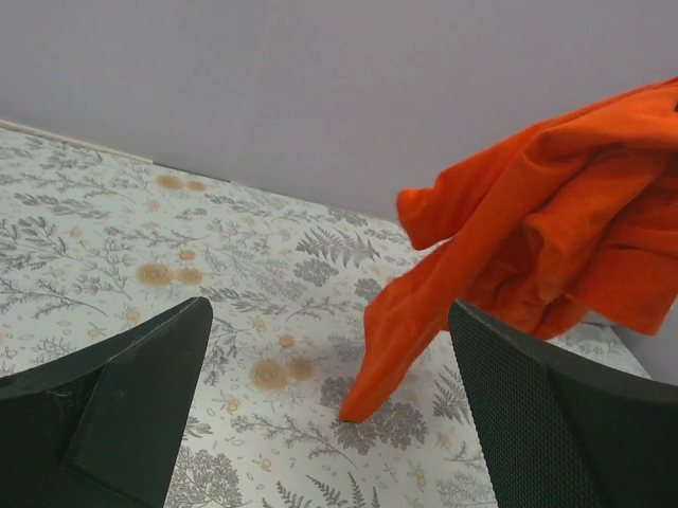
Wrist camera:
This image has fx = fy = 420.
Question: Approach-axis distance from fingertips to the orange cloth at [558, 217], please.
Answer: Ignoring sideways offset, the orange cloth is ahead of the fingertips along the gripper's pointing direction by 10 cm.

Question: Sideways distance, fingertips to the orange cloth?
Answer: With respect to the gripper tips, the lateral displacement of the orange cloth is 14 cm right.

